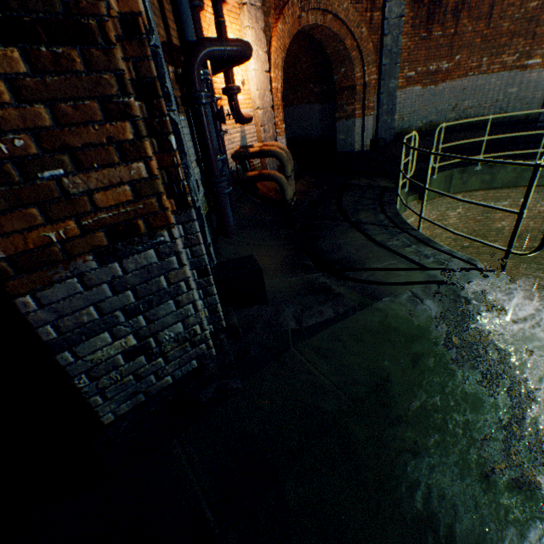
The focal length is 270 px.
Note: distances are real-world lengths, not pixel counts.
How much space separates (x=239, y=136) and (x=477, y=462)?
6.63 m

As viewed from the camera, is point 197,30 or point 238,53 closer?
point 238,53

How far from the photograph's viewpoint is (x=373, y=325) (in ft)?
9.28

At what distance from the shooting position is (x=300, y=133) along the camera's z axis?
12789mm

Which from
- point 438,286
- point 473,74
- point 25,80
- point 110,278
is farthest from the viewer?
point 473,74

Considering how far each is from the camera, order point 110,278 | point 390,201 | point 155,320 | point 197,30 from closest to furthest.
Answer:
point 110,278 < point 155,320 < point 197,30 < point 390,201

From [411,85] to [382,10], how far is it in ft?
8.05

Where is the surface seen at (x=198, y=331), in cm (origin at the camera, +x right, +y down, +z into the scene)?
(-54, 44, 201)

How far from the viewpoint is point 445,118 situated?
10.1 m

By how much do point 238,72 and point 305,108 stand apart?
707cm

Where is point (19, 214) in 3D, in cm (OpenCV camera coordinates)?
(-110, -25, 119)

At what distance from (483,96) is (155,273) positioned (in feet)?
42.8

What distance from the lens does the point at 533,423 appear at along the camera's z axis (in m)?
1.99

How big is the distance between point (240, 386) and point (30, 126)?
2.09 metres

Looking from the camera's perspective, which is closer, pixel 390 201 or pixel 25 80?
pixel 25 80

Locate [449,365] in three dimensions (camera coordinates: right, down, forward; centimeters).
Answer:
(163, 86, 250)

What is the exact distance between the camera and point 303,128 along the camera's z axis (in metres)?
12.5

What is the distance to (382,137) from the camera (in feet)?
33.0

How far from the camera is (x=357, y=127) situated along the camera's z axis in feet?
32.2

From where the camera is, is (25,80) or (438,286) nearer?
(25,80)

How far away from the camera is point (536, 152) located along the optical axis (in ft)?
26.7

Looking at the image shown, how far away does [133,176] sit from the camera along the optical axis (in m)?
1.42

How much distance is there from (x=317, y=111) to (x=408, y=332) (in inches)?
455
